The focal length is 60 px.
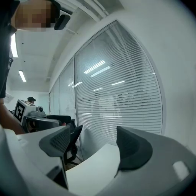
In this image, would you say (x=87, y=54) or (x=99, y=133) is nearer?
(x=99, y=133)

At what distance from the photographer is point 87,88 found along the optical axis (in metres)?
0.829

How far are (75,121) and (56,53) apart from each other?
300.7 centimetres

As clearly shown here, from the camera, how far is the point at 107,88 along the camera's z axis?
0.636m

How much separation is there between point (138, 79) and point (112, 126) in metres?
0.519

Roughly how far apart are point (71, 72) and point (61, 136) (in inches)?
56.80

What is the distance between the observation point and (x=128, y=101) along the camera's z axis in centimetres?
50.9

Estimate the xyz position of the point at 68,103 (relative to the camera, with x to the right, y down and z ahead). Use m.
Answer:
(-0.669, 0.130, 1.219)

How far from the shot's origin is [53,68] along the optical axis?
2676 millimetres

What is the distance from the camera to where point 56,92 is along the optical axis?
6.751 ft

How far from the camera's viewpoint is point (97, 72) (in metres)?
0.725

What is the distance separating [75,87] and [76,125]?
0.737 meters

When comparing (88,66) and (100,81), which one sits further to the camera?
(88,66)

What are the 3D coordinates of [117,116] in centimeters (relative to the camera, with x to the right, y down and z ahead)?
(20.0, 18.6, 56.0)

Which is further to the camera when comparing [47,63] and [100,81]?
[47,63]

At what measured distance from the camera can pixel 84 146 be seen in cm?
85.9

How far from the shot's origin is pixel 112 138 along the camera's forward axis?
0.565m

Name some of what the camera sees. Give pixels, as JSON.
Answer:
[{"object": "office chair", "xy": [70, 145]}]
